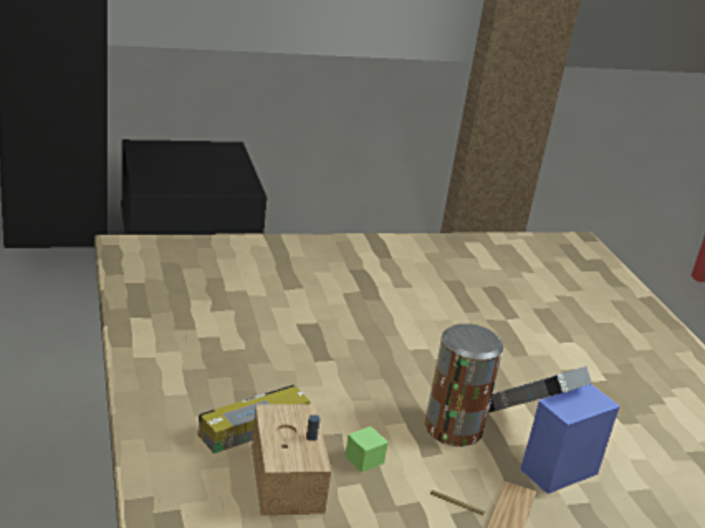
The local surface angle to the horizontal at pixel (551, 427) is 90 degrees.
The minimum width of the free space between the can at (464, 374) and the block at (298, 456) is 13.2 cm.
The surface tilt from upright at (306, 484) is 0 degrees.
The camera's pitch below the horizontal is 28 degrees.
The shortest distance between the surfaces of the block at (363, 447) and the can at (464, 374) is 7.2 cm.
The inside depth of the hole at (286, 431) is 0.4 cm.
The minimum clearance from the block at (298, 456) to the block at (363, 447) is 3.3 cm.
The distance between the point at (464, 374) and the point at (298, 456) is 19.8 cm.
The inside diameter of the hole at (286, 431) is 2.1 cm.
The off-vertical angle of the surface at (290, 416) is 89 degrees.
